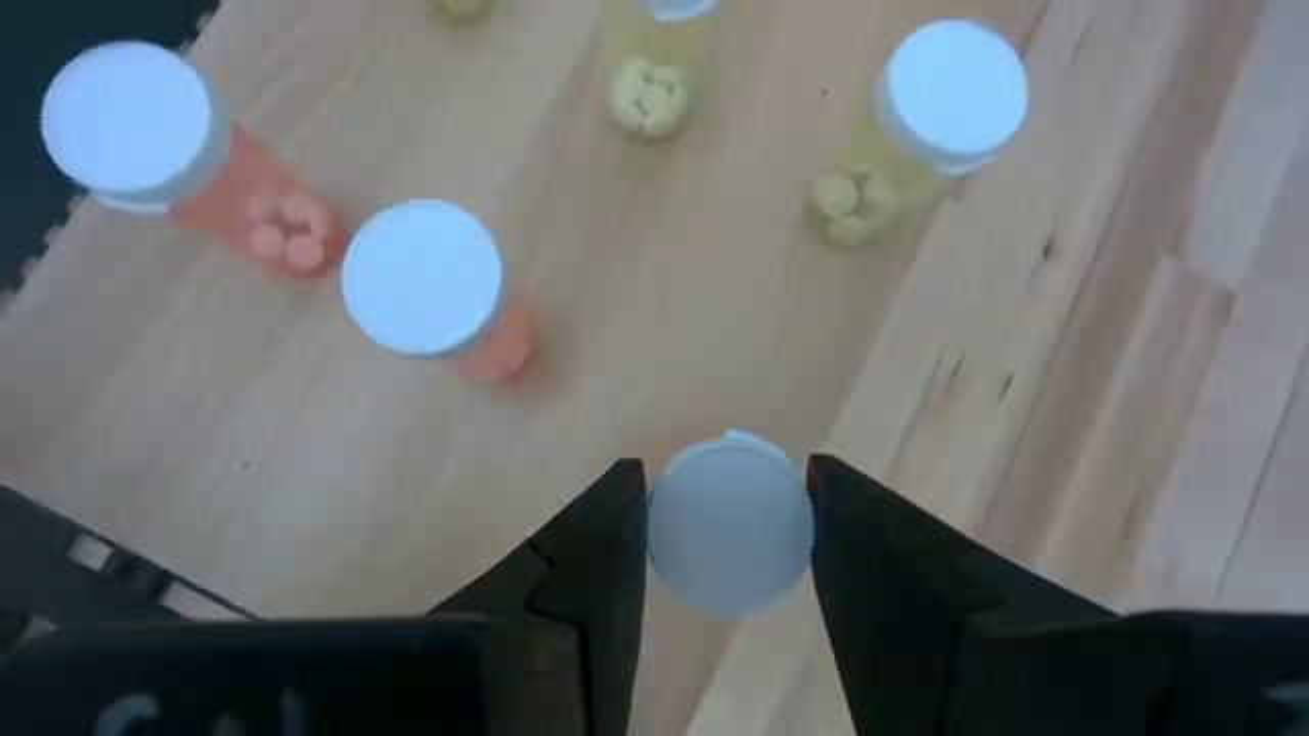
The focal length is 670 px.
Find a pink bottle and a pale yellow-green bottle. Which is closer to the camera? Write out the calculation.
Pink bottle: pixel (148, 144), depth ≈ 10.7 cm
Pale yellow-green bottle: pixel (661, 84), depth ≈ 17.3 cm
Compare the depths: 10.7 < 17.3
Closer to the camera: pink bottle
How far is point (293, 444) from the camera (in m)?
0.161
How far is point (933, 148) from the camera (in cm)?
11.7
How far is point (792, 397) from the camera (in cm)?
17.1
